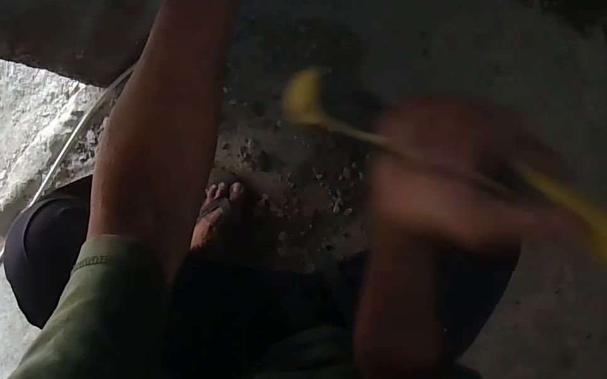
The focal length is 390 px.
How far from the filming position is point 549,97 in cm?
72.5

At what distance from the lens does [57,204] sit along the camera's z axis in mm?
300

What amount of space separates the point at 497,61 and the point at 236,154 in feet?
1.938

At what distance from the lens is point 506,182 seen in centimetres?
18.3

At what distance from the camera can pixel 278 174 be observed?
2.480ft

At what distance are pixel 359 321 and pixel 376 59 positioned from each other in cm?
56.0

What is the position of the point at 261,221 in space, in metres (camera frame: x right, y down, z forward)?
(-0.081, 0.062, 0.751)

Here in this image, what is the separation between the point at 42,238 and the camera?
274 millimetres

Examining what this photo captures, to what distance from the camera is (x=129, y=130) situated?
24.2cm

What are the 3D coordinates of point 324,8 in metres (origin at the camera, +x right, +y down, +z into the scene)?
(0.057, -0.378, 0.747)

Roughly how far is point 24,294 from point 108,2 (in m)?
0.414

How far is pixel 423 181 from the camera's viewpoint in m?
0.208

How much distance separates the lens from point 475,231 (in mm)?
191

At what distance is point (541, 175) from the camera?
0.178 metres

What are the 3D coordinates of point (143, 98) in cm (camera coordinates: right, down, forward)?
(-10.7, -6.5, 24.6)
